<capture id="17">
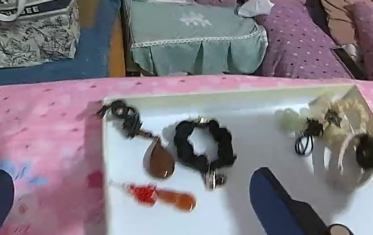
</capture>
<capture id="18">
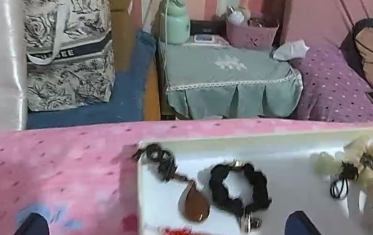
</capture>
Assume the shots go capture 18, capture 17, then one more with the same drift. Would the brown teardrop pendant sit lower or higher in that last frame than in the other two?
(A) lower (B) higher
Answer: B
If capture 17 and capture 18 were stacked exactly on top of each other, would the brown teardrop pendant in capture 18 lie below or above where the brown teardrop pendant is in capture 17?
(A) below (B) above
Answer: A
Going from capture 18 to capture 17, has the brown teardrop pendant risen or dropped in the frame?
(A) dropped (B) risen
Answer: B
